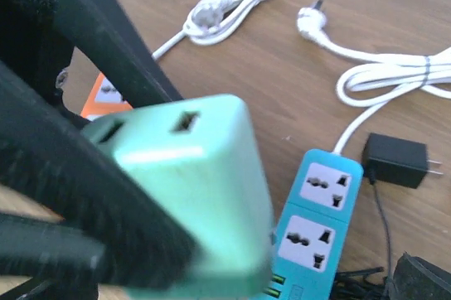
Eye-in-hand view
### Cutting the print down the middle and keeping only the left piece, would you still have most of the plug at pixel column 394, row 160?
no

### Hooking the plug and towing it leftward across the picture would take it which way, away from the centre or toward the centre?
toward the centre

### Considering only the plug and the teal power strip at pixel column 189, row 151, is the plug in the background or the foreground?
the background

